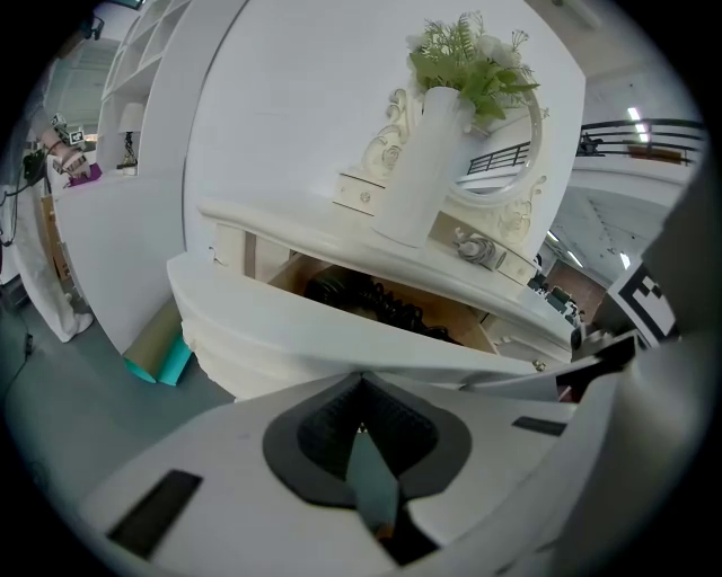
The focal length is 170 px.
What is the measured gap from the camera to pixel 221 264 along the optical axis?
226 millimetres

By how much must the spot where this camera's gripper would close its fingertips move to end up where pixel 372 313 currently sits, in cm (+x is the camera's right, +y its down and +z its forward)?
(1.2, -1.1, 13.5)

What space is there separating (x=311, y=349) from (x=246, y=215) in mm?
176

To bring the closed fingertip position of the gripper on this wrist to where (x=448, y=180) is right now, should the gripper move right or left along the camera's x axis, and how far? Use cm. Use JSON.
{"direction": "right", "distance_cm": 11.7}

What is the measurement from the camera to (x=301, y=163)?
0.484m

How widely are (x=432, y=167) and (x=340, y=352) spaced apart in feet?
0.769

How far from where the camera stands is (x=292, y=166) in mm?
491

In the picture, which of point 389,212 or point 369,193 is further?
point 369,193

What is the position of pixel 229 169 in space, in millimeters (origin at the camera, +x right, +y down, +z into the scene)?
(-518, -463, 503)

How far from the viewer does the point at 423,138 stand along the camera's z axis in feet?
0.564

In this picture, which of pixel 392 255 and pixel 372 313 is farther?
pixel 372 313

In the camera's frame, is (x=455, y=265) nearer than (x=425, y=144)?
No

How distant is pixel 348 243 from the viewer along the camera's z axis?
0.175 meters

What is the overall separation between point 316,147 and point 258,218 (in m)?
0.465

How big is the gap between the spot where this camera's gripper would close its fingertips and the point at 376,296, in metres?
0.140

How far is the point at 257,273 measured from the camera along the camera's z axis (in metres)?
0.262

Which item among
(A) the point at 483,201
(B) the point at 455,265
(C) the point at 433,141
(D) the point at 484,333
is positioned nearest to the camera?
(C) the point at 433,141

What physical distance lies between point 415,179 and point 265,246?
0.232 m

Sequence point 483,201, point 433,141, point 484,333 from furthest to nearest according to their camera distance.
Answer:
1. point 483,201
2. point 484,333
3. point 433,141

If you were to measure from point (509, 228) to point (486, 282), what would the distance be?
1.466 feet

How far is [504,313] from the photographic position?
21.0 centimetres

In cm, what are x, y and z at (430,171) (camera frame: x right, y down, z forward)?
(9.1, -14.5, 18.5)

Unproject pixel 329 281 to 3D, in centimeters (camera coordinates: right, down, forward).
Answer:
(-3.7, -0.5, 21.4)

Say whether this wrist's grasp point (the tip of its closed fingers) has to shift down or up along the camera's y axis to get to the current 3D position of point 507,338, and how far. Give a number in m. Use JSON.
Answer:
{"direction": "down", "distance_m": 0.044}

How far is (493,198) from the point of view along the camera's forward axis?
44.1cm

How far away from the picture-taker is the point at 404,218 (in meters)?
0.215

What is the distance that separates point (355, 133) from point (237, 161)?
0.468m
